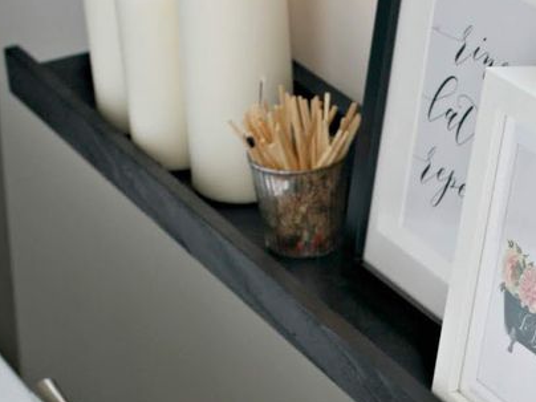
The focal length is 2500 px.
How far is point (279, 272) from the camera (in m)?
1.459
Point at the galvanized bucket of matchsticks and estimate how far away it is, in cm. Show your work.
Location: (301, 208)
Endpoints: (250, 155), (329, 252)
Size in the image = √((329 - 250)² + (252 - 155)²) = 125 px
True size ≈ 7.4 cm
Depth = focal length · true size / size in the image = 2500 · 7.4 / 125 = 148.0 cm
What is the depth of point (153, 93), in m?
1.579
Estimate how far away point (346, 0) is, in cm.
151.1
